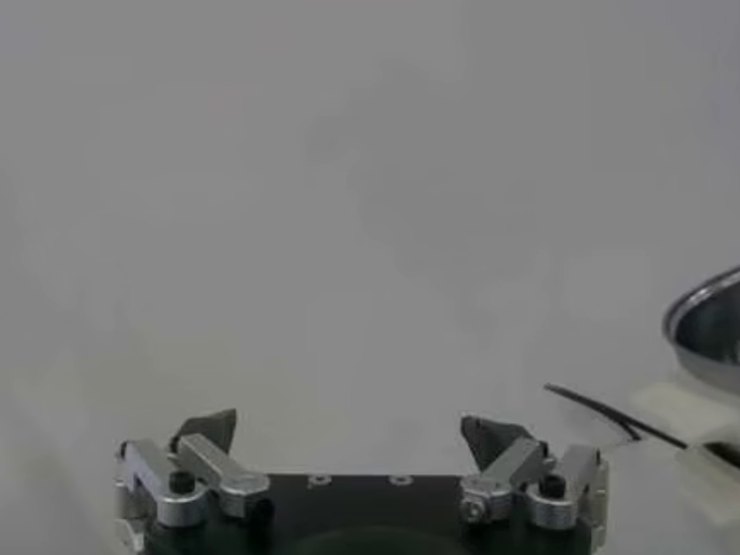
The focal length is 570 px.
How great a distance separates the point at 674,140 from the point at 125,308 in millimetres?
659

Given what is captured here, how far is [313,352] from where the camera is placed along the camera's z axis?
662 millimetres

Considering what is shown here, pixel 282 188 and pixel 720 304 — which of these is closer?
pixel 720 304

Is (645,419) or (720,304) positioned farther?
(720,304)

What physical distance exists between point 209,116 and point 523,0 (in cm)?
37.2

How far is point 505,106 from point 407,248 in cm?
19.1

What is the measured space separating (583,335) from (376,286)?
252mm

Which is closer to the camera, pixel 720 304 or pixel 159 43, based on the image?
pixel 720 304

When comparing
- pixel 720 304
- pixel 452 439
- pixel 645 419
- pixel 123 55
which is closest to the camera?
pixel 645 419

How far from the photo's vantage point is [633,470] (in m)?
0.655

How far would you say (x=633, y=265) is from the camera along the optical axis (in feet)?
2.246

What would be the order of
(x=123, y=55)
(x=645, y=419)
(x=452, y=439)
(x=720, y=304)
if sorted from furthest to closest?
(x=452, y=439) → (x=123, y=55) → (x=720, y=304) → (x=645, y=419)

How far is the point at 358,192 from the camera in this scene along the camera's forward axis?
2.126 ft

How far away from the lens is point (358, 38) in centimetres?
63.5

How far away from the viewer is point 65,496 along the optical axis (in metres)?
0.656

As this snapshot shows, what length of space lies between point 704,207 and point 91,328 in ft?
2.389

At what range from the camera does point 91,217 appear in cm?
62.7

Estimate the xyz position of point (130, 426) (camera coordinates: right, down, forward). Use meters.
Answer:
(-0.291, 0.180, 0.654)

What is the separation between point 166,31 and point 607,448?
0.712 meters

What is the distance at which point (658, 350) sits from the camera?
698 mm

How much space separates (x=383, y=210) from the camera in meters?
0.652

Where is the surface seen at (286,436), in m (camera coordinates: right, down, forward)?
(-0.102, 0.192, 0.669)

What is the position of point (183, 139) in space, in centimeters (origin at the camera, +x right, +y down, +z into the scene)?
(-21.2, -15.7, 62.8)
